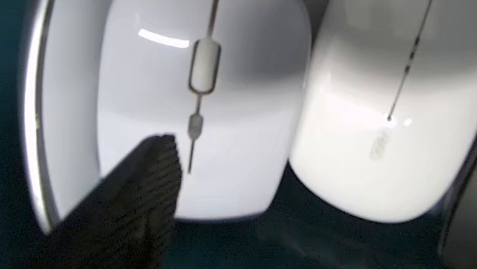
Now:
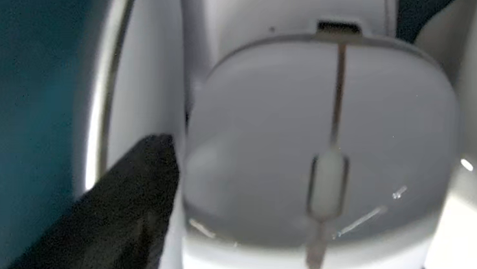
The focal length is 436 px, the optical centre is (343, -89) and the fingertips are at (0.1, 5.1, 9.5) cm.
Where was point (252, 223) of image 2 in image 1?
[146, 93]
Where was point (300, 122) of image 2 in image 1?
[185, 18]
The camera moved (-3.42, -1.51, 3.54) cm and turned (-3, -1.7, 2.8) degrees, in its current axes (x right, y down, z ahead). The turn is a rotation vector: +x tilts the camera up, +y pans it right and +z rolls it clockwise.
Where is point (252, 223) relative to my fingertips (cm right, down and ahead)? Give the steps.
In image 1: (146, 93)
Lens distortion: small
With the camera's turn undone = (146, 93) rotated by (3, 1.7, -2.8) degrees = (173, 73)
Shift in y = 73 - 223 = -150 px
Pixels from centre = 73 - (-89) = 162 px
Depth = (focal length * move down - pixels from centre * move ahead) / shift = (436 * (-1.51) - 162 * 3.54) / (-150) = (-658.36 - 573.48) / (-150) = -1231.84 / (-150) = 8.2 cm
Right of the camera: about -1.7 cm
Down from the camera: about 5.5 cm
Offset = (right, down, depth) - fingertips = (-1.7, 5.5, 8.2) - (0.1, 5.1, 9.5) = (-1.8, 0.4, -1.3) cm
Between the fingers? yes
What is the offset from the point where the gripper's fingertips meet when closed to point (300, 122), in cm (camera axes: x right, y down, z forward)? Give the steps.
In image 1: (185, 18)
Lens distortion: small
With the camera's turn undone = (185, 18) rotated by (3, 1.7, -2.8) degrees = (206, 0)
Shift in y = 0 - 122 = -122 px
Pixels from centre = 0 - (-89) = 89 px
Depth = (focal length * move down - pixels from centre * move ahead) / shift = (436 * (-1.51) - 89 * 3.54) / (-122) = (-658.36 - 315.06) / (-122) = -973.42 / (-122) = 8.0 cm
Right of the camera: about -0.8 cm
Down from the camera: about 3.6 cm
Offset = (right, down, depth) - fingertips = (-0.8, 3.6, 8.0) - (0.1, 5.1, 9.5) = (-0.9, -1.5, -1.5) cm
Between the fingers? no
